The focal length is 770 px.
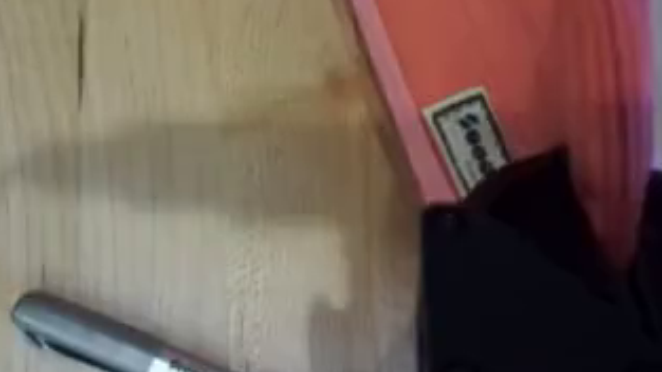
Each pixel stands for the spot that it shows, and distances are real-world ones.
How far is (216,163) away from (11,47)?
0.077 m

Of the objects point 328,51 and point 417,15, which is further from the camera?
point 328,51

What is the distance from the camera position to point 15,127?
0.259m

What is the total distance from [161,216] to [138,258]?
15 mm

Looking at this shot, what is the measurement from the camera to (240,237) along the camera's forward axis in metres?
0.257

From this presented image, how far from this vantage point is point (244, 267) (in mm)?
256

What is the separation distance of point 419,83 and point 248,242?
0.080 m

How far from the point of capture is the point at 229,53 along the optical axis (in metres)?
0.261

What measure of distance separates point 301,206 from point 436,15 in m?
0.081

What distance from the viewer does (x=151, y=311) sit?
255mm

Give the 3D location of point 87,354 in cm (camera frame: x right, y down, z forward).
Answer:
(-7.3, 5.0, 24.6)

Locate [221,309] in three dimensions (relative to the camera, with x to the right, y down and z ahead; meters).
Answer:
(-0.035, 0.039, 0.255)

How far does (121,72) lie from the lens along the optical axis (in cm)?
26.0

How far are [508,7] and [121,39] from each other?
13.3 centimetres

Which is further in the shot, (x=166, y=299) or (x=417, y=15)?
(x=166, y=299)

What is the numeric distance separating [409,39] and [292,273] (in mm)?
87

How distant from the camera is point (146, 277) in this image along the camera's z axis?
0.256m

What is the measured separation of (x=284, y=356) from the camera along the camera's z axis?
10.01 inches

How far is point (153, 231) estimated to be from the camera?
0.843 feet

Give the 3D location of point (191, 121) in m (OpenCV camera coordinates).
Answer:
(-0.046, -0.022, 0.259)

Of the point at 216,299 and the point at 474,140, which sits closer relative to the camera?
the point at 474,140
